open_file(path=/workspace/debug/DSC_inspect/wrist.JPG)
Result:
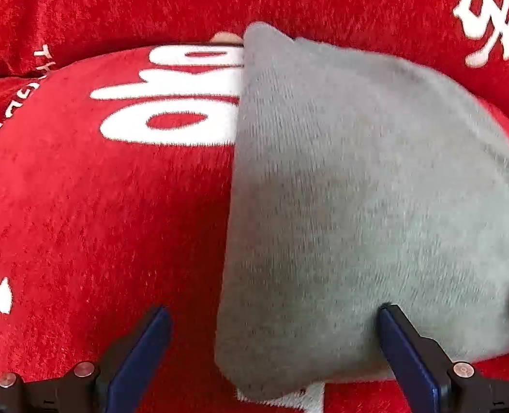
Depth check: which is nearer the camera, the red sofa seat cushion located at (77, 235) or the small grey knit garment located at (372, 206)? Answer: small grey knit garment
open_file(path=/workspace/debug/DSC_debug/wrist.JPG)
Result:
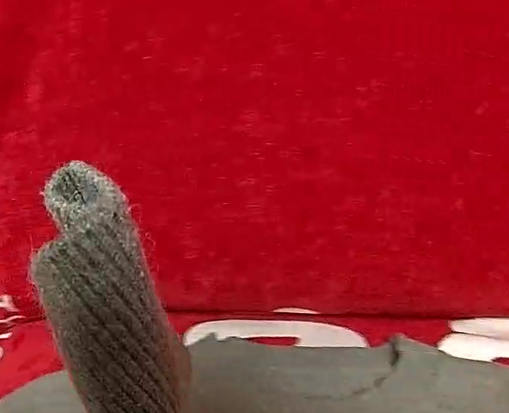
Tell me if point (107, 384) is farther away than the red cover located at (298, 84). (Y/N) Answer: N
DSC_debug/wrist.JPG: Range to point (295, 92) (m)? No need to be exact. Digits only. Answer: 0.27
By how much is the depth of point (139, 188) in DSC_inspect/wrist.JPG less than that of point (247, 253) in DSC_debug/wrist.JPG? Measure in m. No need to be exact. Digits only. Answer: 0.15
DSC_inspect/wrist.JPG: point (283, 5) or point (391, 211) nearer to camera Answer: point (391, 211)
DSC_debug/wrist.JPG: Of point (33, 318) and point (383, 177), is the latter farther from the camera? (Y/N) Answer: N
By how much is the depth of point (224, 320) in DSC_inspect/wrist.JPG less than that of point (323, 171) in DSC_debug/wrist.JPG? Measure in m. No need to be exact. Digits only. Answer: 0.17
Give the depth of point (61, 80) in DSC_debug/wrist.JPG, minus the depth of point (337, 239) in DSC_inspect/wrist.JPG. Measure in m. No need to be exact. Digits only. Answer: 0.16
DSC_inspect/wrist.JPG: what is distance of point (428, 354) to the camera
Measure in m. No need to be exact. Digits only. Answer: 0.07
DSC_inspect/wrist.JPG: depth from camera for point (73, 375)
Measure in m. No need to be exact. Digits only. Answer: 0.06
